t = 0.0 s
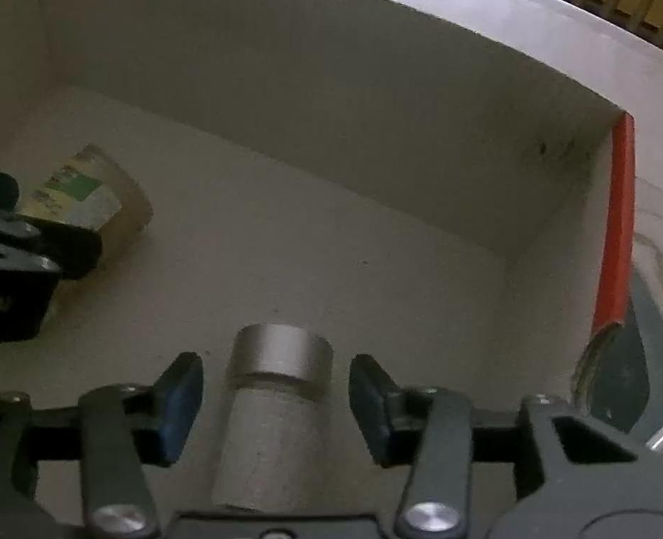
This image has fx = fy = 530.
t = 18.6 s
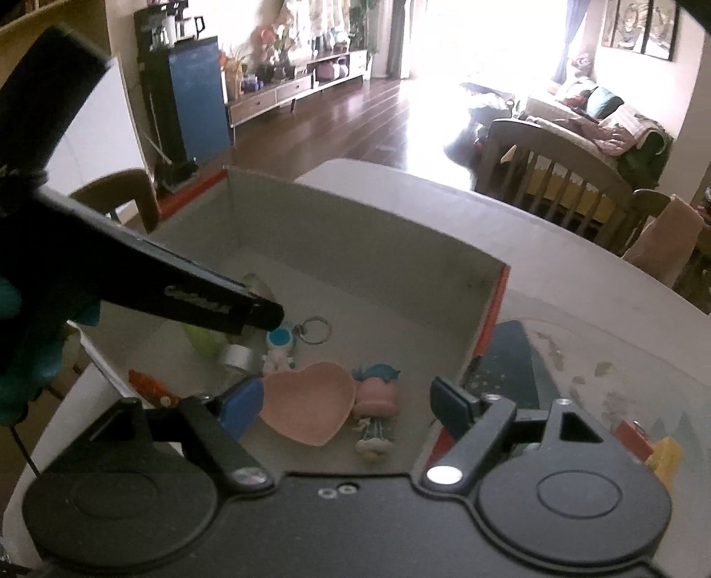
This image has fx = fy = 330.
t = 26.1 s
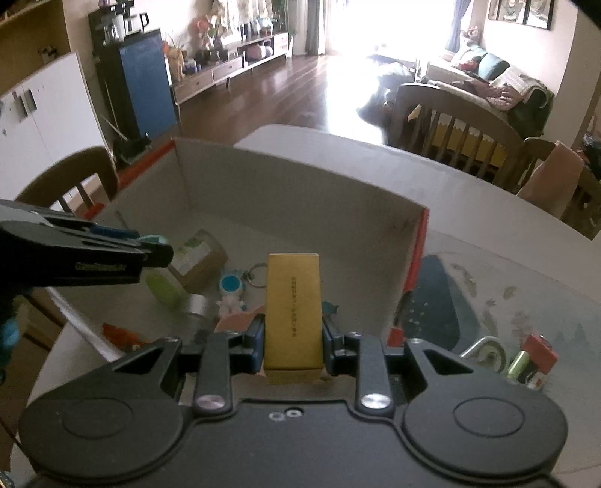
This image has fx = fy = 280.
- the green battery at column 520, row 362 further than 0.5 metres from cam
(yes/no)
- No
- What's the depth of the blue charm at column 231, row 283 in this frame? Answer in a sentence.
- The blue charm at column 231, row 283 sits 0.275 metres from the camera.
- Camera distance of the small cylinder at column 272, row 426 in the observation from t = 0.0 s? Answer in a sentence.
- The camera is separated from the small cylinder at column 272, row 426 in the observation from t = 0.0 s by 0.173 metres.
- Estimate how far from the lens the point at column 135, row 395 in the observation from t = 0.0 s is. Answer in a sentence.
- The depth of the point at column 135, row 395 in the observation from t = 0.0 s is 0.097 metres.
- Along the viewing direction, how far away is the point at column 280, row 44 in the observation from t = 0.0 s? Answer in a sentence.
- The range from the camera to the point at column 280, row 44 in the observation from t = 0.0 s is 0.206 metres.
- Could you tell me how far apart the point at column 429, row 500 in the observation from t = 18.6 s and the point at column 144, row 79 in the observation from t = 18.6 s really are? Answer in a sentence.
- As the crow flies, the point at column 429, row 500 in the observation from t = 18.6 s to the point at column 144, row 79 in the observation from t = 18.6 s is 2.408 metres.
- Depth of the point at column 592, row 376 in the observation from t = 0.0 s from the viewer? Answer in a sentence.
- In camera coordinates, the point at column 592, row 376 in the observation from t = 0.0 s has a depth of 0.126 metres.
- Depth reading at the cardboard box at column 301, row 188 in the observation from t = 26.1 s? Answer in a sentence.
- Along the camera's viewing axis, the cardboard box at column 301, row 188 in the observation from t = 26.1 s is 0.263 metres out.
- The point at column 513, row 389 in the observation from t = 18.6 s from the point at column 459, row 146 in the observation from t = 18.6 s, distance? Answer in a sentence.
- Taking depth into account, the point at column 513, row 389 in the observation from t = 18.6 s and the point at column 459, row 146 in the observation from t = 18.6 s are 2.639 metres apart.
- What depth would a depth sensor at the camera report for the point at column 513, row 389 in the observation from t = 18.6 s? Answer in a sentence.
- Seen from the camera, the point at column 513, row 389 in the observation from t = 18.6 s lies at a depth of 0.276 metres.
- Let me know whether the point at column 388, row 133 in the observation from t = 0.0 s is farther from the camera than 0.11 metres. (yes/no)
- Yes
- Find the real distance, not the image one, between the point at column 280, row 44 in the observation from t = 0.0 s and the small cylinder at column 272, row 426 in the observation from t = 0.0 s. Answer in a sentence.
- Measured in 3D, the distance from the point at column 280, row 44 in the observation from t = 0.0 s to the small cylinder at column 272, row 426 in the observation from t = 0.0 s is 0.150 metres.
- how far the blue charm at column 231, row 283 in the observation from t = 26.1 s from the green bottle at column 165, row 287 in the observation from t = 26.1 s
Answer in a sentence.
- The straight-line distance between the blue charm at column 231, row 283 in the observation from t = 26.1 s and the green bottle at column 165, row 287 in the observation from t = 26.1 s is 0.066 metres.
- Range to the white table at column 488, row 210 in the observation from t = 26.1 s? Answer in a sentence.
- In camera coordinates, the white table at column 488, row 210 in the observation from t = 26.1 s has a depth of 0.379 metres.
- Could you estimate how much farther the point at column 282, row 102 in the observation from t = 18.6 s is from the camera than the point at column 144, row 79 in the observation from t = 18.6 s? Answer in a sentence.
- The offset in depth of the point at column 282, row 102 in the observation from t = 18.6 s relative to the point at column 144, row 79 in the observation from t = 18.6 s is 1.032 metres.
